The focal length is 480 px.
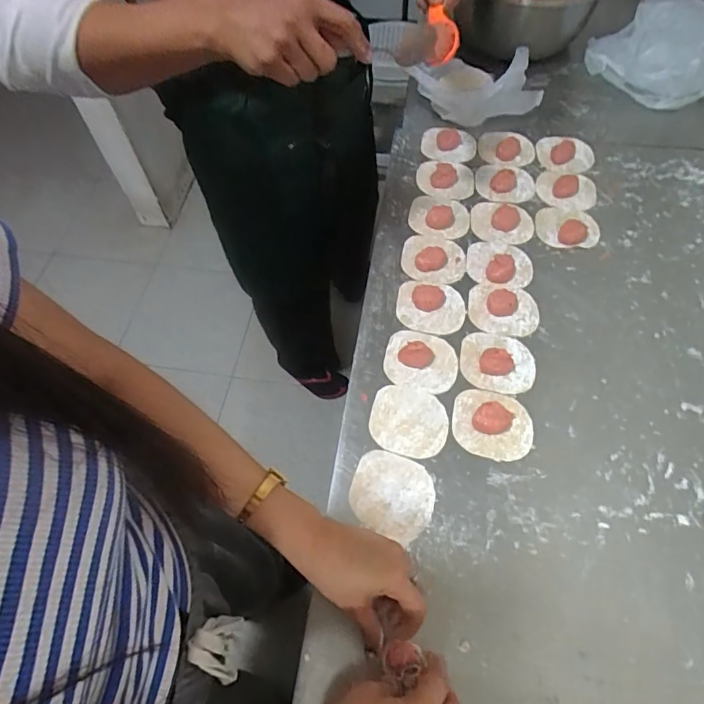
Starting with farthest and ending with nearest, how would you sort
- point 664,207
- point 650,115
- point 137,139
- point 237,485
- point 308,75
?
point 137,139 > point 650,115 > point 664,207 > point 308,75 > point 237,485

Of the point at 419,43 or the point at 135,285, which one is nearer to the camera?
the point at 419,43

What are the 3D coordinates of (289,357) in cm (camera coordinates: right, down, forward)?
(-18.3, 1.6, 142.9)

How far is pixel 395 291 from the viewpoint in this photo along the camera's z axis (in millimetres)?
638

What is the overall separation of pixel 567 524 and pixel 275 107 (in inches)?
24.09

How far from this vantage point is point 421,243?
2.239ft

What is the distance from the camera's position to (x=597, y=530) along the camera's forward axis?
0.482 meters

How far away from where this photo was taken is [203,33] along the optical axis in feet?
1.479

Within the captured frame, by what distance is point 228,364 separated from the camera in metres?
1.492

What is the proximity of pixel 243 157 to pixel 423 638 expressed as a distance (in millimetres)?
671

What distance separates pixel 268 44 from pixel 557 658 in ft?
1.993

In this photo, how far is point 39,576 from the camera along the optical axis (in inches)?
7.45

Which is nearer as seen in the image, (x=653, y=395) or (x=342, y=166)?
(x=653, y=395)

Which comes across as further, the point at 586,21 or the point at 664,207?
the point at 586,21

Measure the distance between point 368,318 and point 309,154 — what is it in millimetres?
292

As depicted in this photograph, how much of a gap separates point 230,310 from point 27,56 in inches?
44.29

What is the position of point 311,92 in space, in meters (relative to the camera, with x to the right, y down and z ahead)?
(-0.053, -0.340, 0.635)

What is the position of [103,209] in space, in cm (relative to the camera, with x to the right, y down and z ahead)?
(-94.7, -54.4, 184.5)

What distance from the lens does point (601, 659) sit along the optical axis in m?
0.426

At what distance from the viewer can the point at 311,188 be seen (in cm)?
79.1

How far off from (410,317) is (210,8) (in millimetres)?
380

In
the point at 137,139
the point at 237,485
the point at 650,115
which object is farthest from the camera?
the point at 137,139

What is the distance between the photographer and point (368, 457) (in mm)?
525
